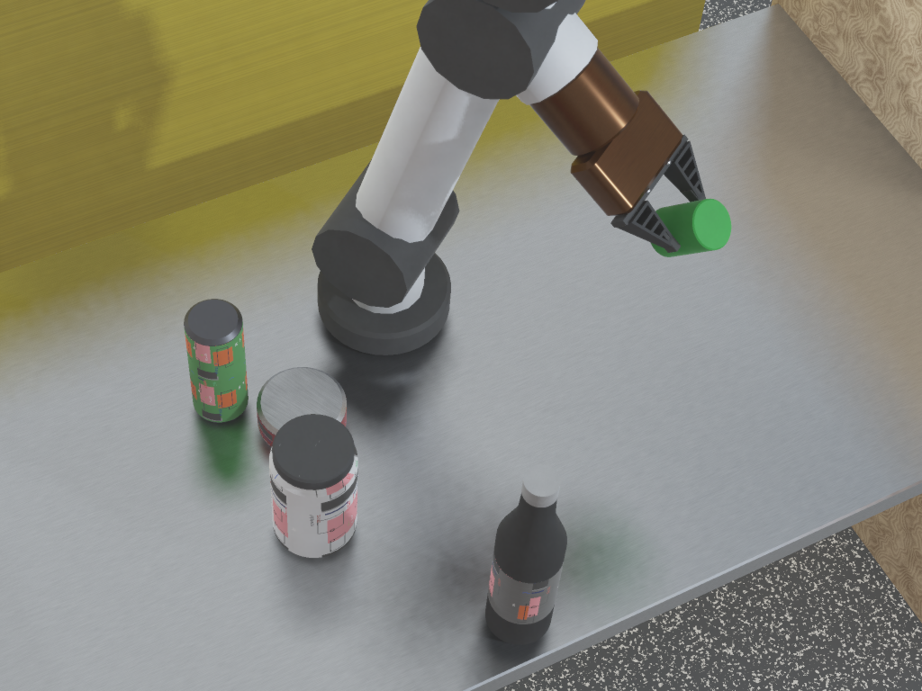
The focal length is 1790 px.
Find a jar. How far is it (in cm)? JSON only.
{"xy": [313, 485], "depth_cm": 152.6}
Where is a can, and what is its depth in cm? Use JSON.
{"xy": [216, 360], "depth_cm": 162.1}
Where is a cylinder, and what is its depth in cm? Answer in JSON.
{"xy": [696, 227], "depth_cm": 147.2}
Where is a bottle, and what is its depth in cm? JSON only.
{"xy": [528, 561], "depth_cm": 147.3}
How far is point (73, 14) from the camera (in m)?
1.793
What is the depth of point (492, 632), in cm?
159.5
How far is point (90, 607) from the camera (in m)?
1.588
